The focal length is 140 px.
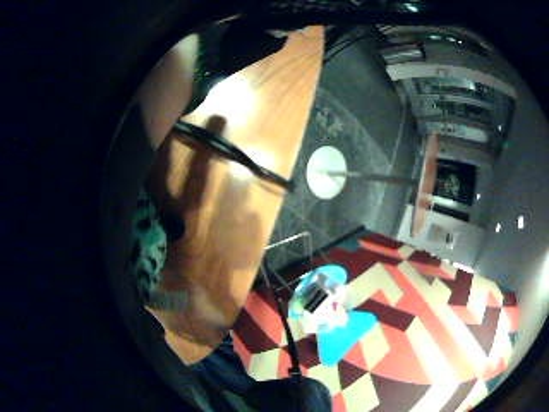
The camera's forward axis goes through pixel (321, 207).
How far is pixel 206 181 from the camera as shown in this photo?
73mm

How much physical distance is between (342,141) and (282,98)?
115.4 centimetres

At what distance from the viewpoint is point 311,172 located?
1043mm

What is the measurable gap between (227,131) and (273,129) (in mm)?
36

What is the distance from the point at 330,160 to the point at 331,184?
0.200 metres

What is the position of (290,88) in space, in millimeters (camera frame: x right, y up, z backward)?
(-26, 101, -89)

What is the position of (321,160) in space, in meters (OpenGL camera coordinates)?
(-0.002, 0.369, -1.062)

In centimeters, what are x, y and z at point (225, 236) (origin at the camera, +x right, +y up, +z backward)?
(-7.3, -2.1, -8.9)

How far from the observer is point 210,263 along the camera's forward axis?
0.084m

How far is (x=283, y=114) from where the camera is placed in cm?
9.4

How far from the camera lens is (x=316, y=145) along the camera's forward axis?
1.009 metres

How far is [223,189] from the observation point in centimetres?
8.3

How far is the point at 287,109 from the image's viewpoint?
9.3 centimetres

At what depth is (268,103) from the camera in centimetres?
8.4

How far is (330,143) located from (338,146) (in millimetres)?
91

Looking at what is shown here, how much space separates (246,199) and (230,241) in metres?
0.035

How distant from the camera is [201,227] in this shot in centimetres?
7.6
